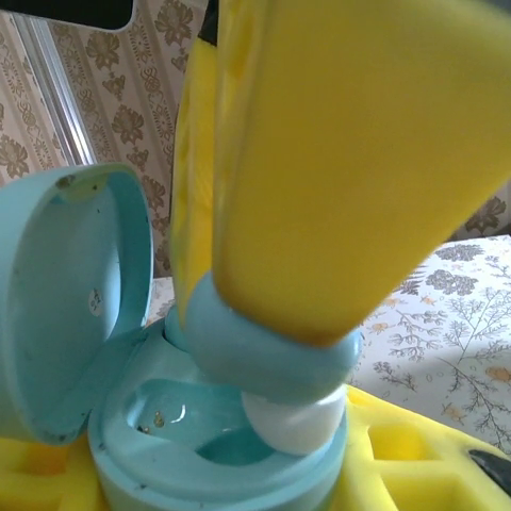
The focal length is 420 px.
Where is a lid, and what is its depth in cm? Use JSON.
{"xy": [50, 281], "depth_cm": 6.1}
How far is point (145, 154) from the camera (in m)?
0.787
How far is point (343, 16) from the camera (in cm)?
3.5
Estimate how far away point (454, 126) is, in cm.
3.6
